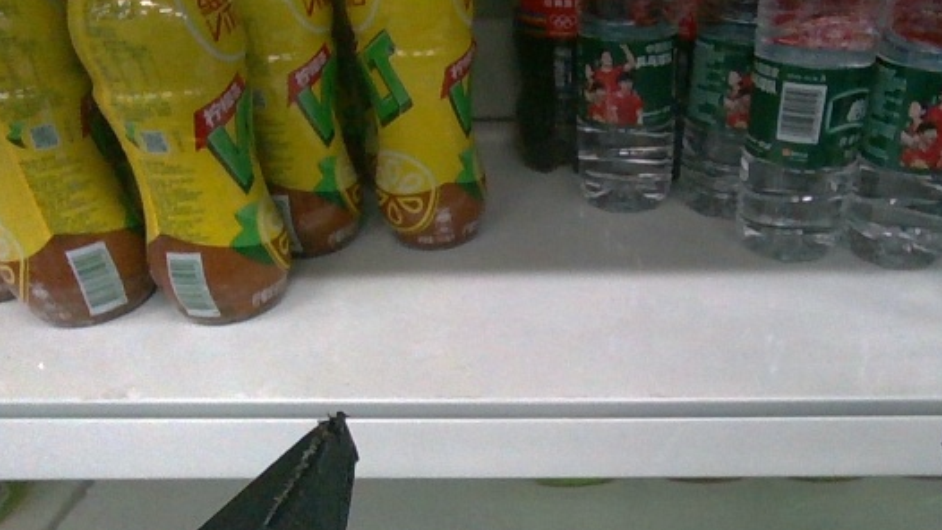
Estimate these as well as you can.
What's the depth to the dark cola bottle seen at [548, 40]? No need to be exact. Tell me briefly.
Depth: 0.49 m.

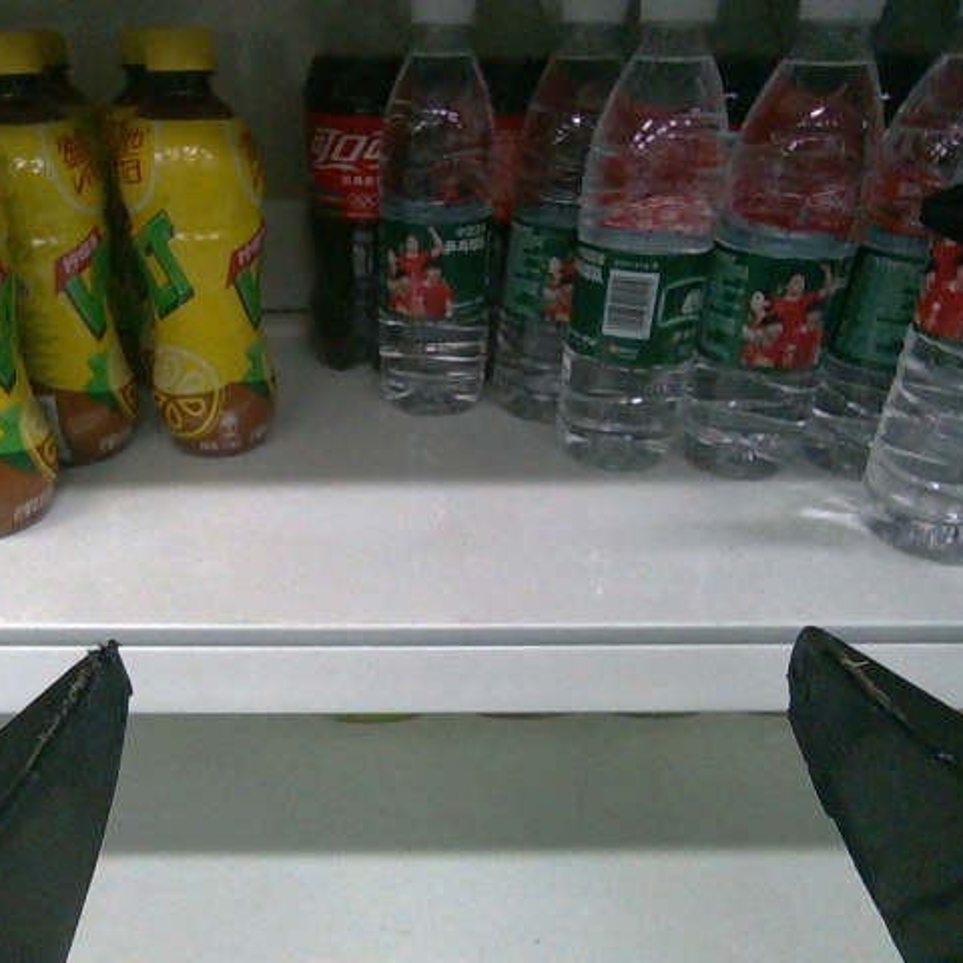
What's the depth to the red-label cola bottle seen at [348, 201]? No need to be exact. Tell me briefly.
Depth: 0.48 m.

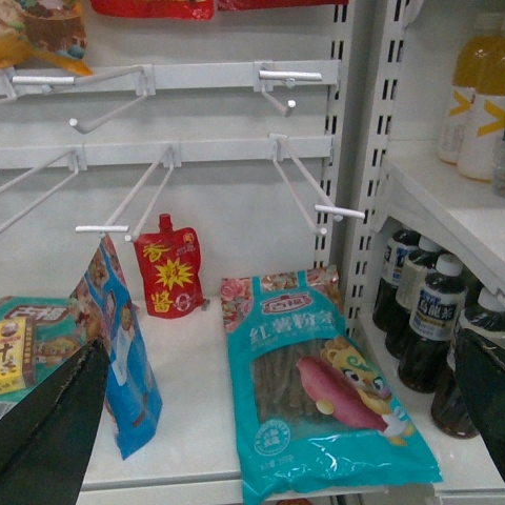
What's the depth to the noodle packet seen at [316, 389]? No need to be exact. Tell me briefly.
Depth: 0.49 m.

